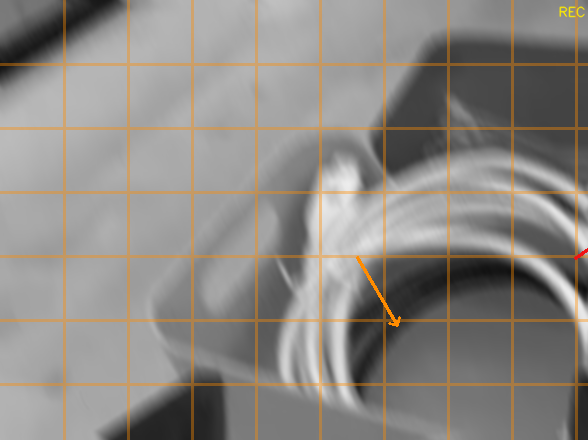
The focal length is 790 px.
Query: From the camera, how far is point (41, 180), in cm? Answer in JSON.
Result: {"value_cm": 49.8}
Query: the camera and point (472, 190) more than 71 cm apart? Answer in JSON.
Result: {"value": false}
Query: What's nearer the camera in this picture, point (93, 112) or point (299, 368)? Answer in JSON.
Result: {"value": "point (299, 368)"}
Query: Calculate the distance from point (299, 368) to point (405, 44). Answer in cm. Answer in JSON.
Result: {"value_cm": 35.8}
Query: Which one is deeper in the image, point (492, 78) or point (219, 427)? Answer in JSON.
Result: {"value": "point (492, 78)"}
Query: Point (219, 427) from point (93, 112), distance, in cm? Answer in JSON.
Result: {"value_cm": 49.3}
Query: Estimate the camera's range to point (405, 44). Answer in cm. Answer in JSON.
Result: {"value_cm": 58.9}
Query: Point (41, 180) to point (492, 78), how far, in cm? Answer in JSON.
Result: {"value_cm": 27.9}
